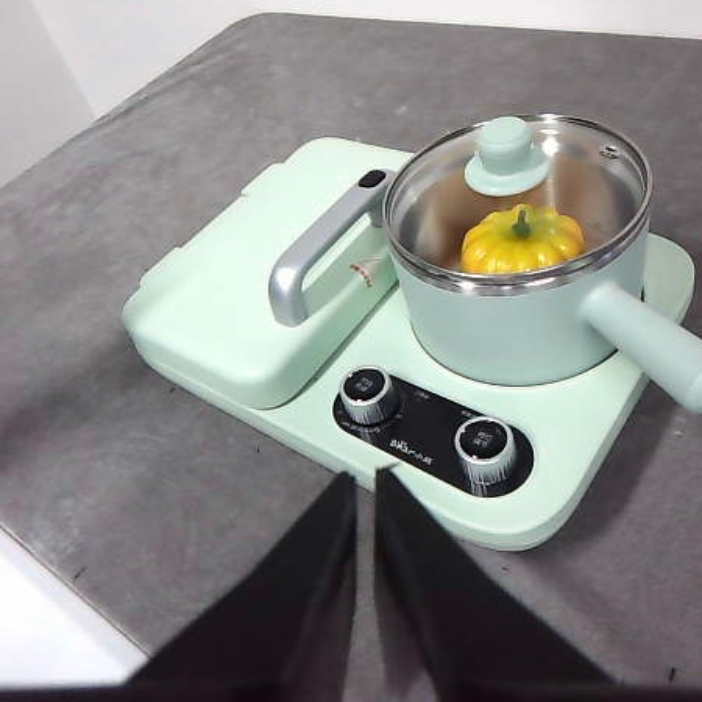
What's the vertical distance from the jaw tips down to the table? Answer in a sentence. The tips are 11.7 inches up.
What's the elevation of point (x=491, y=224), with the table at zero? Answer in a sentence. It's 4.1 inches up.
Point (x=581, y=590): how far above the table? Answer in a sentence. Its height is 0.0 inches.
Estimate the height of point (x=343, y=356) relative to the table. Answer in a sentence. Its height is 2.1 inches.
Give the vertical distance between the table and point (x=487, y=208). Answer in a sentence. Its height is 4.2 inches.
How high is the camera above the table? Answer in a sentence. The camera is at 15.9 inches.
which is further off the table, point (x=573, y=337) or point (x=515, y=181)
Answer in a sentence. Point (x=515, y=181) is higher.
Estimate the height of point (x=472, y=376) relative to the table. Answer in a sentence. Its height is 2.3 inches.
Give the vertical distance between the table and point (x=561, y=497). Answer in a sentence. It's 2.1 inches up.
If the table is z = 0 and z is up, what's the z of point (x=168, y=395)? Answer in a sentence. Its height is 0.0 inches.
